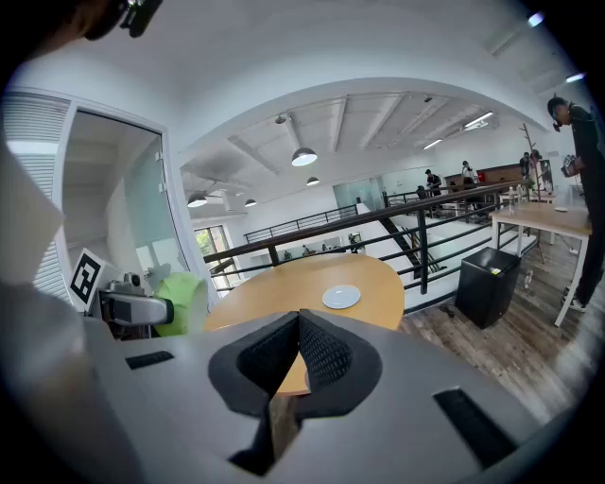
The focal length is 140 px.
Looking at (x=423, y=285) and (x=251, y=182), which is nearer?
(x=423, y=285)

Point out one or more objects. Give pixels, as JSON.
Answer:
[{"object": "person", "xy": [582, 189]}]

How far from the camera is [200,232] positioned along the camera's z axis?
18.121 feet

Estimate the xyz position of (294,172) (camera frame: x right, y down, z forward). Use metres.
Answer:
(-0.394, -3.189, 6.654)

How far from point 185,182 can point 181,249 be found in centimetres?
440.6

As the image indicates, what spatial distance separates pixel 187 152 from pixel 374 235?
528.9 centimetres

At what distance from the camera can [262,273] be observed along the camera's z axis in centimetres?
110.3

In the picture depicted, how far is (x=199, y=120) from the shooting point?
1.04m

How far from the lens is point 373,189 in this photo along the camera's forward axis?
6708 mm

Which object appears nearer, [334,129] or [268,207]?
[334,129]

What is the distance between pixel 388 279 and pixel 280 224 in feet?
22.41

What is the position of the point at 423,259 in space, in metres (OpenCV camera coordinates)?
(1.111, 0.206, 1.077)

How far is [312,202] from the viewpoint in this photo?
6.88 metres

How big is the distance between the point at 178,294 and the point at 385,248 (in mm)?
4682

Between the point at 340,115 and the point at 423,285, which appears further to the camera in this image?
the point at 340,115

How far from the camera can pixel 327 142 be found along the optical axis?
17.762 feet

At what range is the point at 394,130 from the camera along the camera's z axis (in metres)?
4.57

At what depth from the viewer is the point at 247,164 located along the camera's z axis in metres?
4.92
